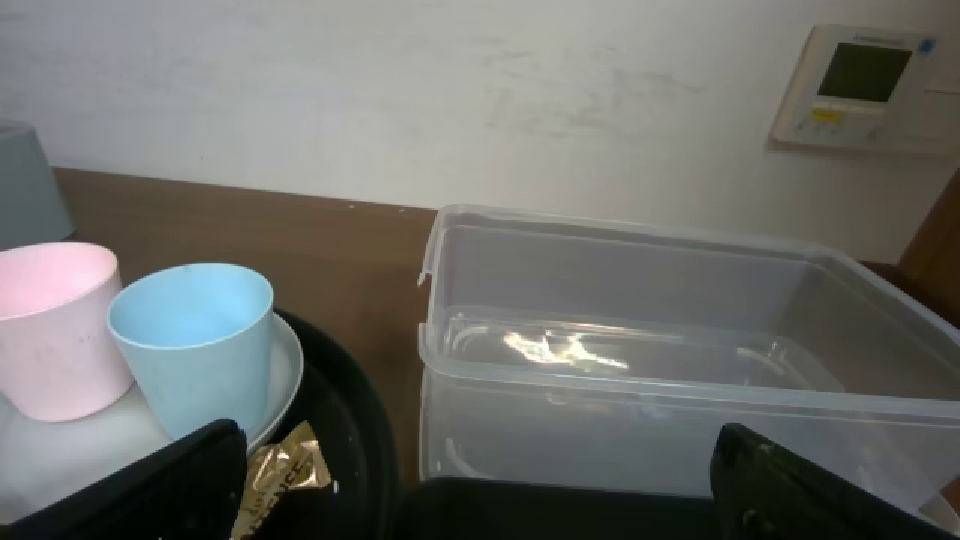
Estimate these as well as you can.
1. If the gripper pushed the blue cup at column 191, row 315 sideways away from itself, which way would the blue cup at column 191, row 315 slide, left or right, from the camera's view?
Left.
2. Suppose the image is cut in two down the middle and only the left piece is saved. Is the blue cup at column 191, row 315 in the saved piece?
Yes.
